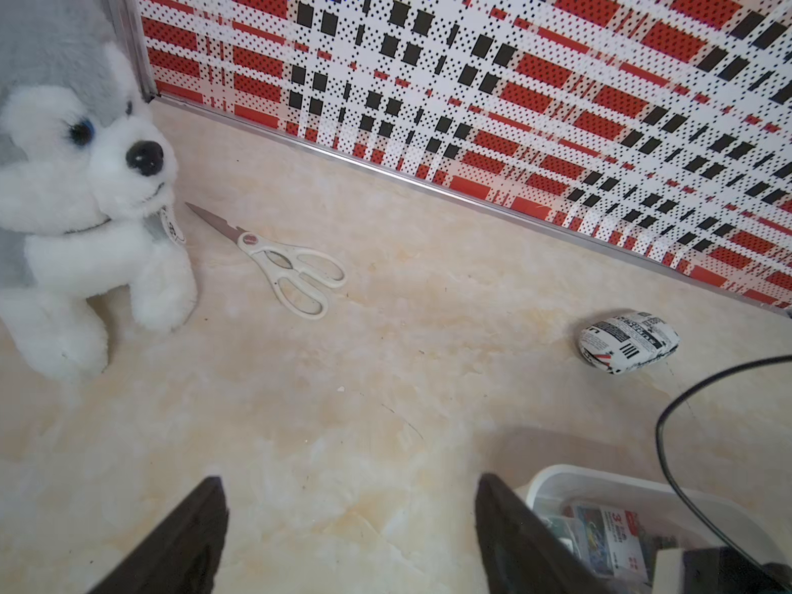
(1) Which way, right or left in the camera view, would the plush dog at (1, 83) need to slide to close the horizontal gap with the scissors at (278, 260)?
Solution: right
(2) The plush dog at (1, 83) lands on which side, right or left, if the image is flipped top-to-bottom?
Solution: left
